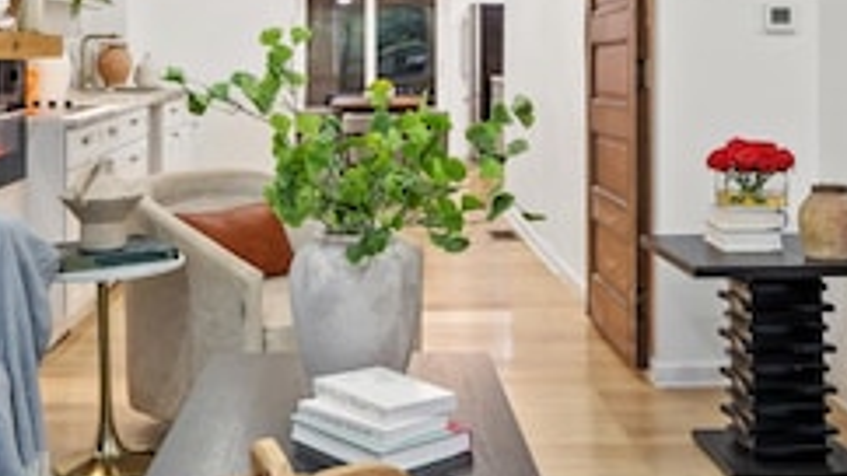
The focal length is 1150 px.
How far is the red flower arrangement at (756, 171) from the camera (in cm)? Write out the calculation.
Opposite edges: (704, 163), (796, 163)
True size ≈ 27.1 cm
Size in pixels = 796 - 704 = 92 px
Depth = focal length × true size / size in pixels = 1150 × 27.1 / 92 = 338.8 cm
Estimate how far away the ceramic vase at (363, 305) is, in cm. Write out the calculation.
Opposite edges: (324, 233), (324, 375)
True size ≈ 26.1 cm
Size in pixels = 375 - 233 = 142 px
Depth = focal length × true size / size in pixels = 1150 × 26.1 / 142 = 211.4 cm
